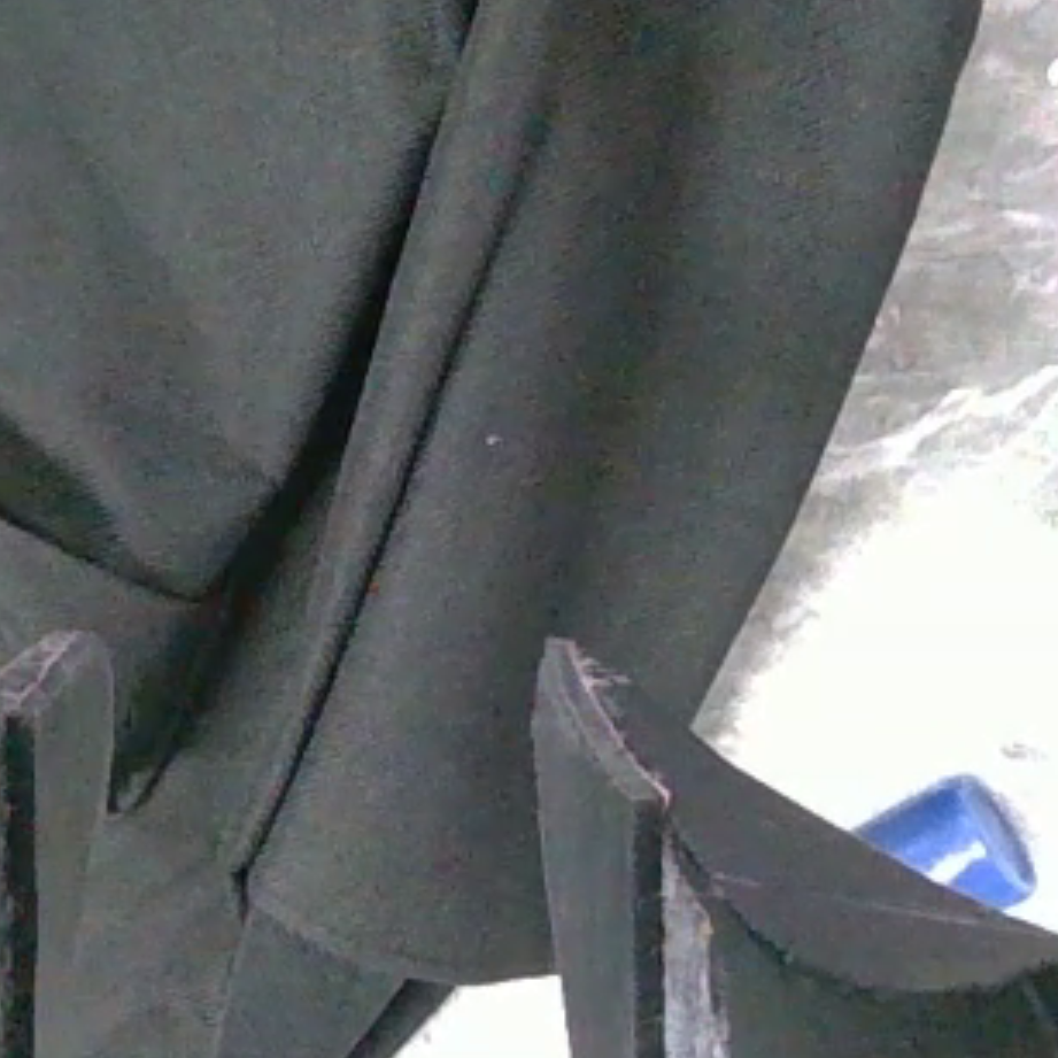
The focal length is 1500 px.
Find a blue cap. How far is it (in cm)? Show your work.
Location: (952, 839)
Edges: (905, 800), (1035, 878)
Span in pixels = sqrt((1035 - 905)**2 + (878 - 800)**2) = 152 px
Real span ~ 2.1 cm
Depth = focal length * real span / span in pixels = 1500 * 2.1 / 152 = 20.7 cm
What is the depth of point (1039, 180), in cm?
23.4
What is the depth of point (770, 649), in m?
0.25
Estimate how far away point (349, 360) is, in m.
0.21
